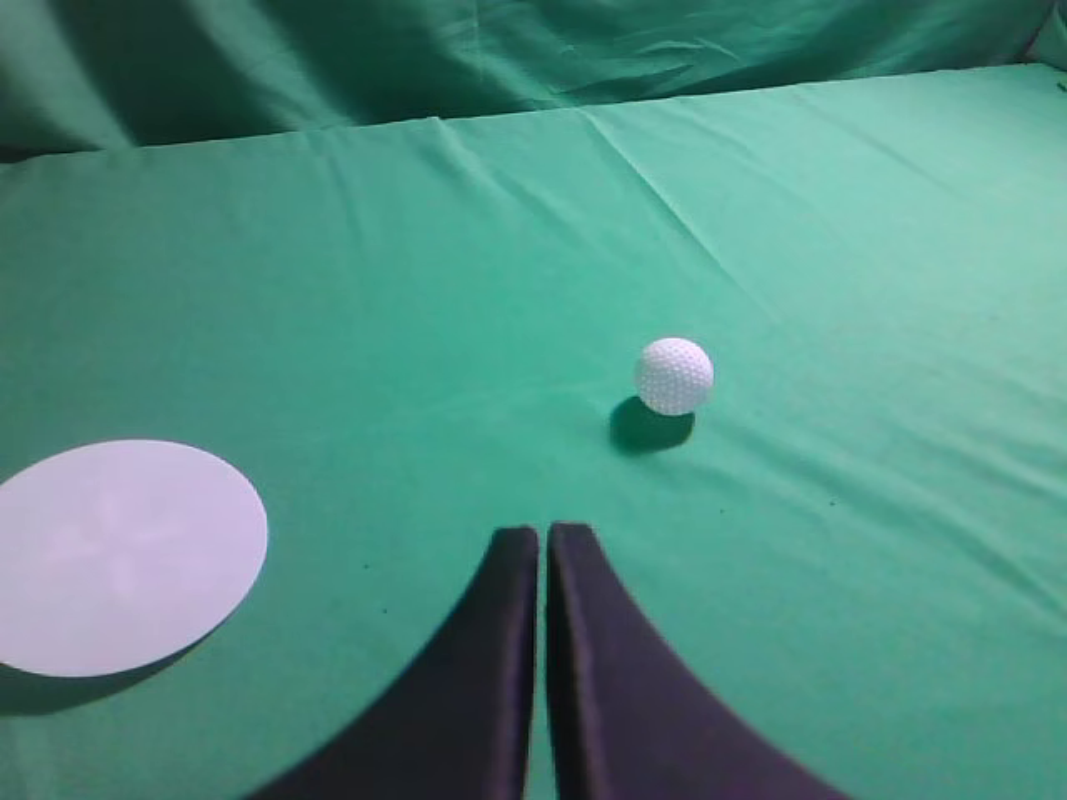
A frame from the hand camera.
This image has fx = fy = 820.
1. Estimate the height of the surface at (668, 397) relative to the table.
22 mm
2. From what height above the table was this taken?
287 mm
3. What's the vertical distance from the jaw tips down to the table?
185 mm
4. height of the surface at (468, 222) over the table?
0 mm
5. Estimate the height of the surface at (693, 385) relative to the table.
29 mm
